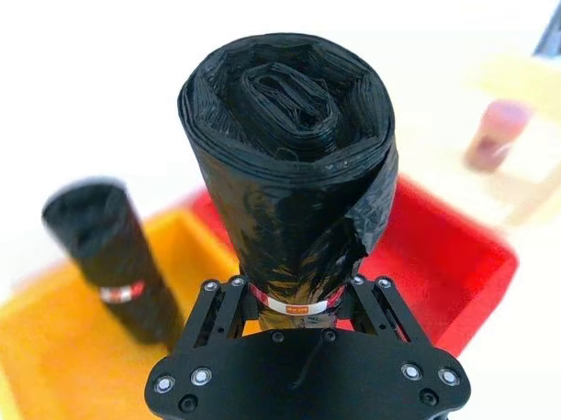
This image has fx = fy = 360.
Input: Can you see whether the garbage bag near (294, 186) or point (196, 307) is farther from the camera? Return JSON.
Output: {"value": "point (196, 307)"}
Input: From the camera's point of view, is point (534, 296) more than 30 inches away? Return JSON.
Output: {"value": false}
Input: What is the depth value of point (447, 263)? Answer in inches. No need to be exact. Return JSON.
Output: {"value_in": 14}
